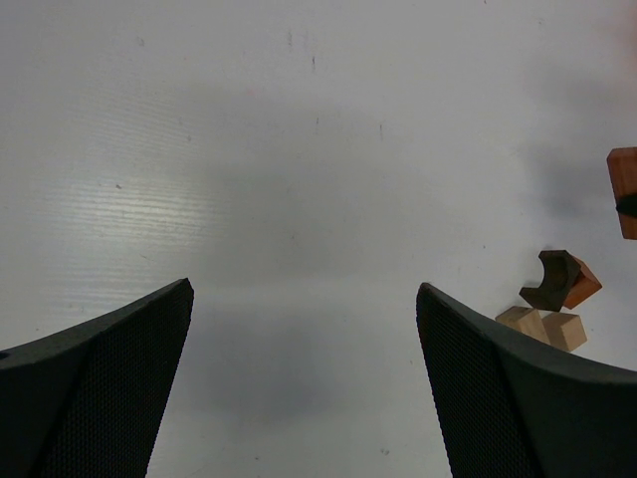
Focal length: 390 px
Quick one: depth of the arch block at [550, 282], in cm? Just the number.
42.1
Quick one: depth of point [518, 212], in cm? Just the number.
42.4
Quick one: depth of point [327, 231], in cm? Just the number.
34.7
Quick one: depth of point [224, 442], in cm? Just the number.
30.7
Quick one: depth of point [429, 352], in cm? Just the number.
12.9
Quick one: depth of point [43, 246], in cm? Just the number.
27.3
